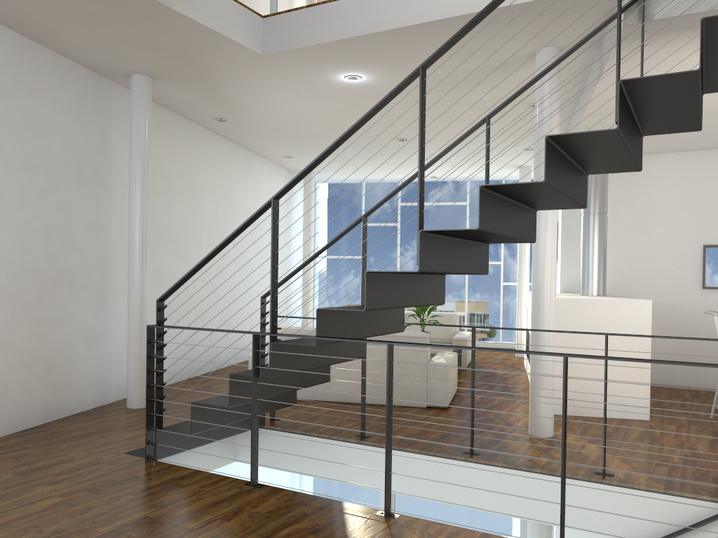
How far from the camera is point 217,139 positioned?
6320mm

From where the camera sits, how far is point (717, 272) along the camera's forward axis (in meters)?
5.77

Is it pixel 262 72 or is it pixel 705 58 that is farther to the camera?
pixel 262 72

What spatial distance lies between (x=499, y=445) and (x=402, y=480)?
0.60 m

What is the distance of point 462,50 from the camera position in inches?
154

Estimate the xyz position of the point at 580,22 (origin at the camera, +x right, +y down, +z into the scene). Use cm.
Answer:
(123, -146, 345)

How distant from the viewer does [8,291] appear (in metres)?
3.69

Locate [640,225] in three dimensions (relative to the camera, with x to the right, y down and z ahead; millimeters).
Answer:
(2721, -581, 6008)

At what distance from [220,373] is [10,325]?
2.62m

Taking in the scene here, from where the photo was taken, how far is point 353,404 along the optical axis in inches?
187

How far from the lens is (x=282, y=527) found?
2.40 meters

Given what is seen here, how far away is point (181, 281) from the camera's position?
3159 millimetres

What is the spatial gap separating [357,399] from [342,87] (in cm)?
238

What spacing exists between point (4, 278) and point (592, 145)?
3.28 m

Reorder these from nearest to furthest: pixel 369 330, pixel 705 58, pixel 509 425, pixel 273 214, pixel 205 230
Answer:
pixel 705 58 < pixel 273 214 < pixel 369 330 < pixel 509 425 < pixel 205 230

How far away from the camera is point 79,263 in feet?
14.1

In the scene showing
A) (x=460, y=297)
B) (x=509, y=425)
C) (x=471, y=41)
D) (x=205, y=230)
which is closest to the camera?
(x=471, y=41)

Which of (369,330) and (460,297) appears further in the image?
(460,297)

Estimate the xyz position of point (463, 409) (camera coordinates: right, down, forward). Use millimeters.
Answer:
(775, 925, 4626)

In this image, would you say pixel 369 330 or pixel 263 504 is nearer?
pixel 263 504

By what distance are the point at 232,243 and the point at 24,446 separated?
3551 mm

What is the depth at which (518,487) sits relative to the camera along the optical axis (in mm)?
3234

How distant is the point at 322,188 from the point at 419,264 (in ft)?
23.5
